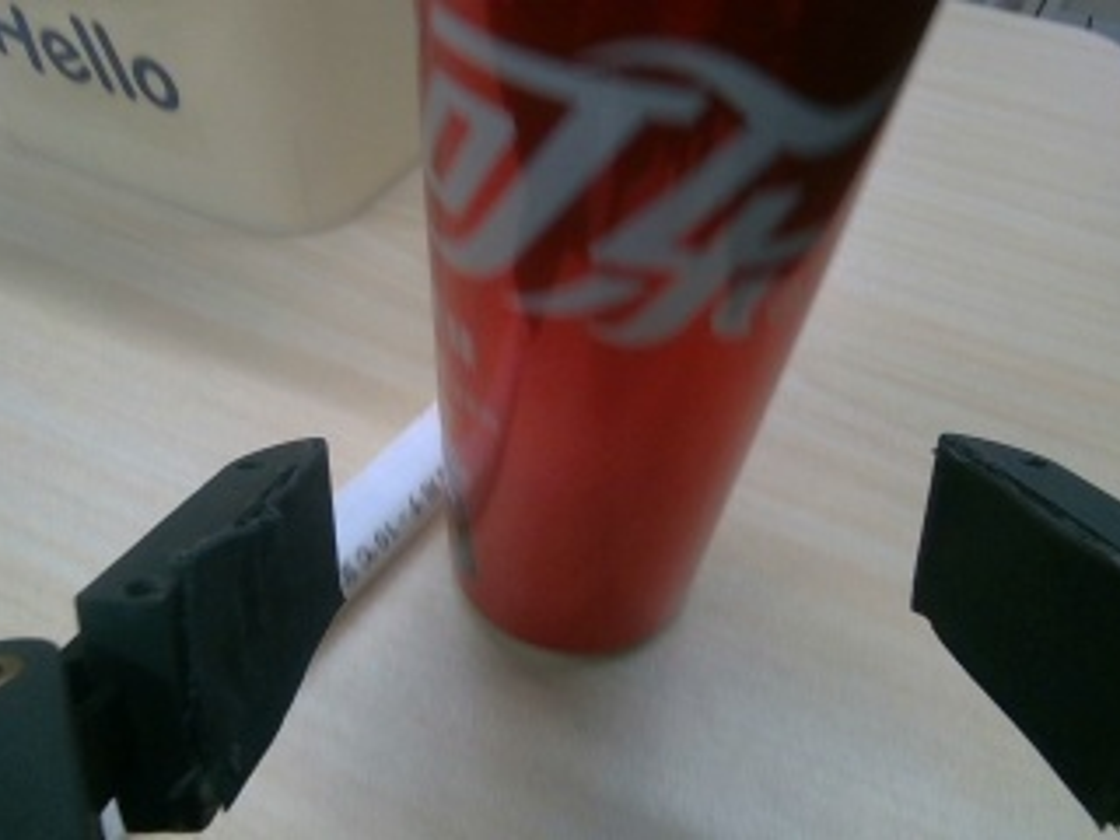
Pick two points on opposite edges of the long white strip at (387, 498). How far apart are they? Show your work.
Real size ≈ 1.8 cm
Edges: (363, 474), (418, 528)
Size in pixels = √((418 - 363)² + (528 - 474)²) = 77 px
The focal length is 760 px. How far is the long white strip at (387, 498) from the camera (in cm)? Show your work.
Depth = focal length × real size / size in pixels = 760 × 1.8 / 77 = 17.8 cm
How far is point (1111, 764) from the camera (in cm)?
6.6
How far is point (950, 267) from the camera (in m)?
0.266
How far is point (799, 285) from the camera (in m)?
0.093
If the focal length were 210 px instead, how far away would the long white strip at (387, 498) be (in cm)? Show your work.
Depth = focal length × real size / size in pixels = 210 × 1.8 / 77 = 4.9 cm
